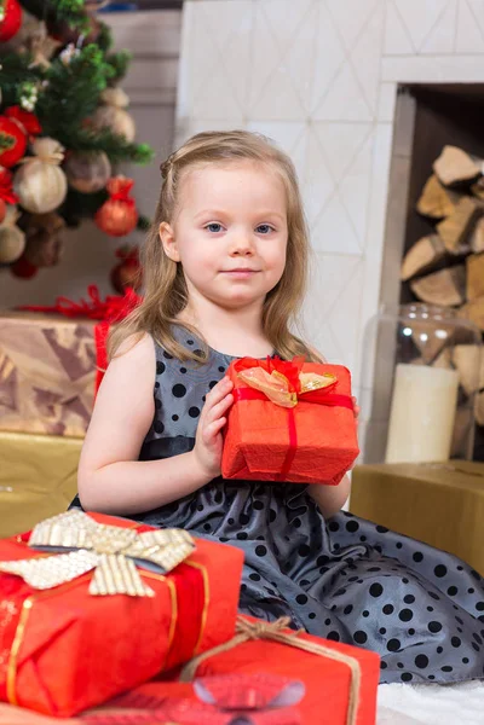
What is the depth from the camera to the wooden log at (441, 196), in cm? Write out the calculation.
Opposite edges: (442, 184), (422, 215)
True size across the line of sight ≈ 8.6 cm
Size in the image = √((442 - 422)² + (215 - 184)²) = 37 px
Focal length ≈ 1000 px
Distance from the camera = focal length × true size / size in the image = 1000 × 8.6 / 37 = 232.4 cm
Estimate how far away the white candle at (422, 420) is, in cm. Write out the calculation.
Opposite edges: (427, 366), (415, 463)
True size across the line of sight ≈ 20.9 cm
Size in the image = √((427 - 415)² + (463 - 366)²) = 98 px
Distance from the camera = focal length × true size / size in the image = 1000 × 20.9 / 98 = 213.3 cm
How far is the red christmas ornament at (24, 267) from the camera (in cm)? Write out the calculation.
Opposite edges: (14, 262), (33, 278)
True size across the line of sight ≈ 6.1 cm
Size in the image = √((33 - 14)² + (278 - 262)²) = 25 px
Distance from the camera = focal length × true size / size in the image = 1000 × 6.1 / 25 = 244.0 cm
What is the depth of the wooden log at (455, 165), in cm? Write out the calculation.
Opposite edges: (432, 165), (483, 165)
True size across the line of sight ≈ 11.8 cm
Size in the image = 483 - 432 = 51 px
Distance from the camera = focal length × true size / size in the image = 1000 × 11.8 / 51 = 231.4 cm
